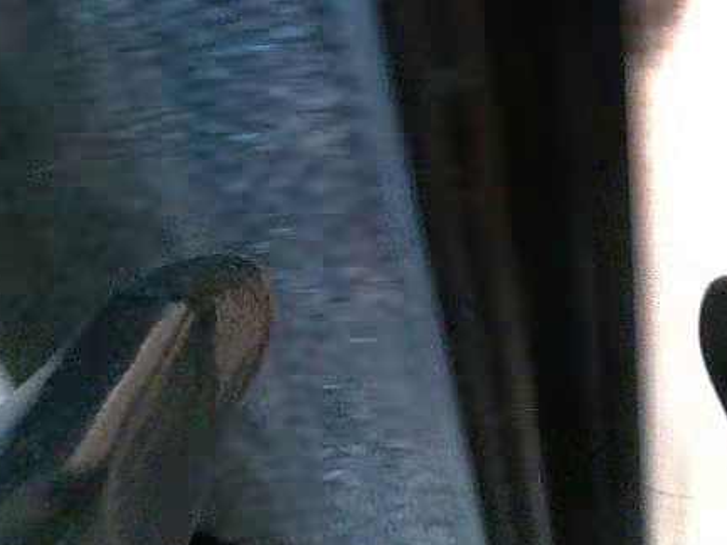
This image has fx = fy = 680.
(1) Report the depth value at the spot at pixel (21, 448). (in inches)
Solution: Estimated at 2.4 inches.
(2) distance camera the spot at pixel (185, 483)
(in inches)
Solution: The spot at pixel (185, 483) sits about 3.0 inches away.
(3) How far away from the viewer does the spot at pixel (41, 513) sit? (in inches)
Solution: That's 2.3 inches.
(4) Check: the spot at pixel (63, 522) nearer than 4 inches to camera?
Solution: Yes.
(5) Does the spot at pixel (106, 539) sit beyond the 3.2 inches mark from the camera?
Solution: No.
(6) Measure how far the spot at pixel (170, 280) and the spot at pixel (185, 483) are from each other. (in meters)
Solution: 0.022 meters or so.
